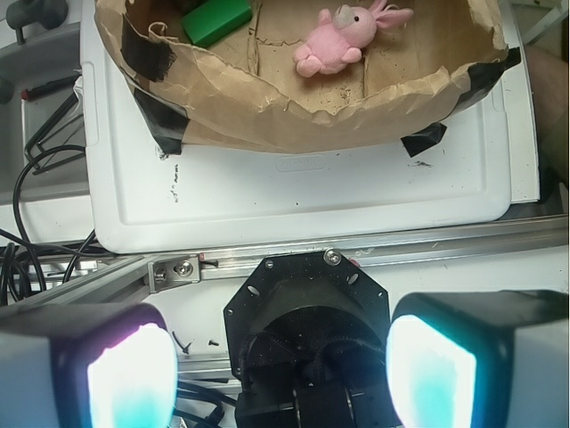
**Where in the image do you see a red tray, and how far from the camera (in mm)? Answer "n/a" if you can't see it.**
n/a

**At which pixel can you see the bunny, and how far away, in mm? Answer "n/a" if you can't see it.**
342,39, 253 millimetres

